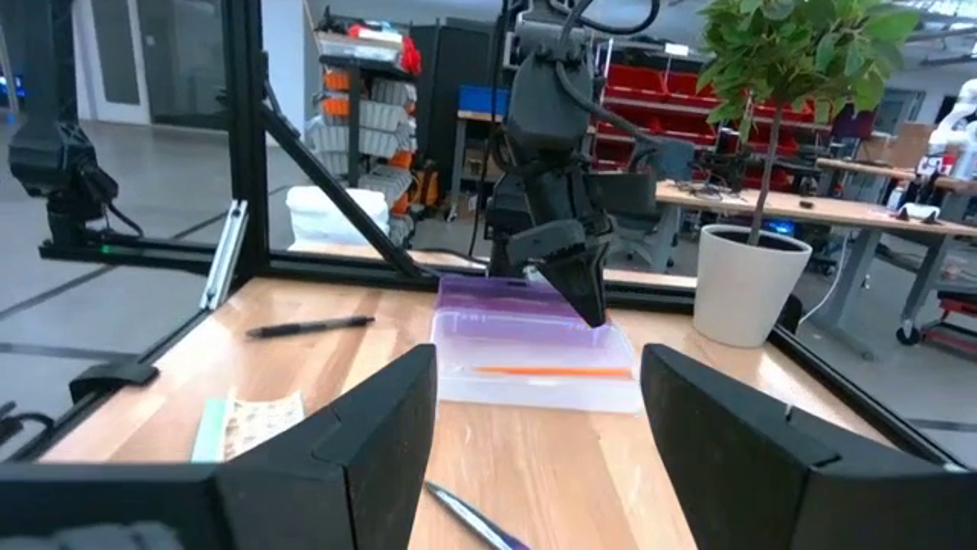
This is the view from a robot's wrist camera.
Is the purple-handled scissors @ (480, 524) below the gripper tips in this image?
Yes.

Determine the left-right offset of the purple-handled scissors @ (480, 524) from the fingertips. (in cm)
Left 1.8 centimeters.

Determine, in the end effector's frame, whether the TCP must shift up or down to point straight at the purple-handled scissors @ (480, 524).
Down.

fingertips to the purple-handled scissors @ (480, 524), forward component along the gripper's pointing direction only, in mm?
152 millimeters.

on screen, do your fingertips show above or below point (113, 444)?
Above.

